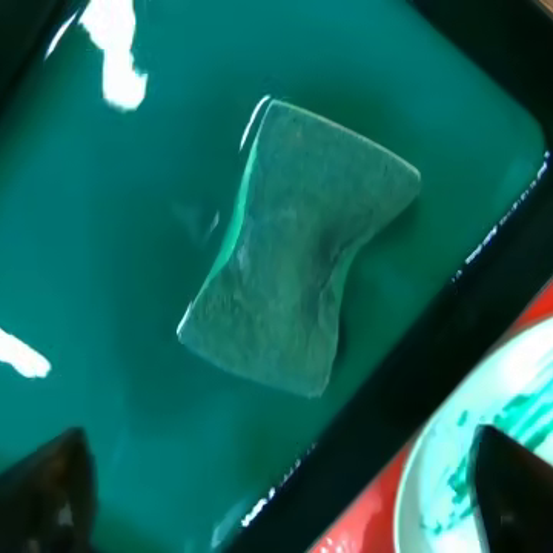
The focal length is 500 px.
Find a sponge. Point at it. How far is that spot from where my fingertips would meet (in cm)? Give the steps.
Where the fingertips would meet: pixel (279, 454), depth ≈ 9.5 cm
Sponge: pixel (298, 245), depth ≈ 16.4 cm
Ahead = object depth − fingertip depth = 16.4 − 9.5 = 6.9 cm
Right of the fingertips ≈ 0.6 cm
Down from the fingertips ≈ -4.5 cm
Distance = √(ahead² + right² + down²) = √(6.9² + 0.6² + (-4.5)²) = 8.3 cm
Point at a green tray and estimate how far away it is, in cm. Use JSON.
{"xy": [22, 200], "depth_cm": 18.2}
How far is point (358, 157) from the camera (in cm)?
15.6
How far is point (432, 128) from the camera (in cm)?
18.2
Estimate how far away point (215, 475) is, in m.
0.213
